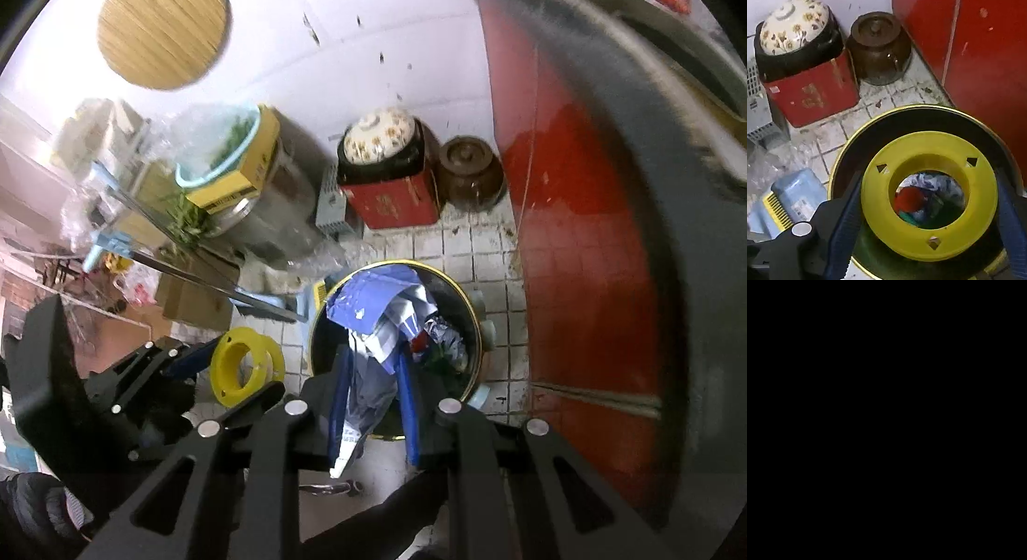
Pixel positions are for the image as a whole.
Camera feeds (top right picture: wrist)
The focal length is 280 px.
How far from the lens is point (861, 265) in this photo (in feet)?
0.98

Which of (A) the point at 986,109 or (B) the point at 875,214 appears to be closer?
(B) the point at 875,214

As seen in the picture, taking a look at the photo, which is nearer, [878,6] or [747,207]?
[747,207]

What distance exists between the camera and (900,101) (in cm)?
94.4

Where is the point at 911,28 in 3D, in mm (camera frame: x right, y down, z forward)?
(75, -372, 862)

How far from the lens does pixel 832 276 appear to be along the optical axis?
7.4 centimetres

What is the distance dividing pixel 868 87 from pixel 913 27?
27.1 cm

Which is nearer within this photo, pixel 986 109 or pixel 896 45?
pixel 986 109

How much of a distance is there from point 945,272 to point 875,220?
257 millimetres

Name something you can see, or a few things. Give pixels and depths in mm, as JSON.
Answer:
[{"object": "floral lid", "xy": [795, 29], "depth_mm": 666}, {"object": "red cabinet", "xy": [1015, 5], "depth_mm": 356}, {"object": "brown jar", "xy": [878, 50], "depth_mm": 812}, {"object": "yellow plastic spool", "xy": [930, 202], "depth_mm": 514}, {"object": "round gold-rimmed trash bin", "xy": [854, 143], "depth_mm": 370}, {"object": "blue dustpan", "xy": [791, 202], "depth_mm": 800}]

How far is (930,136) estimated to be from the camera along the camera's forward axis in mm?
123

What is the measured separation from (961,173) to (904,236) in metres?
0.04

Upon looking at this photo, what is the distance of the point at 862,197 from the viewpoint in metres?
0.11

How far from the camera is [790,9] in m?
0.68

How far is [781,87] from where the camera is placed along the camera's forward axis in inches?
28.66

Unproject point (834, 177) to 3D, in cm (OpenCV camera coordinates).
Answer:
(-6.8, 4.8, 34.8)

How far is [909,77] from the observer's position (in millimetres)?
975

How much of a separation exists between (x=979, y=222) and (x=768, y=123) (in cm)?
79.7
